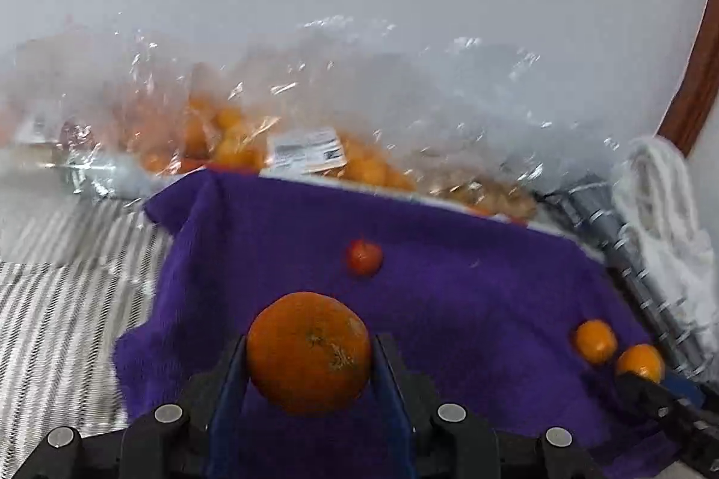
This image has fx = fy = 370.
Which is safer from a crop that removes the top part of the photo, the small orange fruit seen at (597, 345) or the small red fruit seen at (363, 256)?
The small orange fruit.
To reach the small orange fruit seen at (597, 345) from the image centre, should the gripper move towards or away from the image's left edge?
Away from.
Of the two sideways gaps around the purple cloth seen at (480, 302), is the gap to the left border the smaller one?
No.
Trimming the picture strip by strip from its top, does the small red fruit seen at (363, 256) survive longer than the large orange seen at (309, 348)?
No.
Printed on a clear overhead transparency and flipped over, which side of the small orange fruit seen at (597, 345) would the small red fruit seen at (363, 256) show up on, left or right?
Right.
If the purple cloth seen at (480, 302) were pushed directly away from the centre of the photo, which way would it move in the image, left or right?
Right.
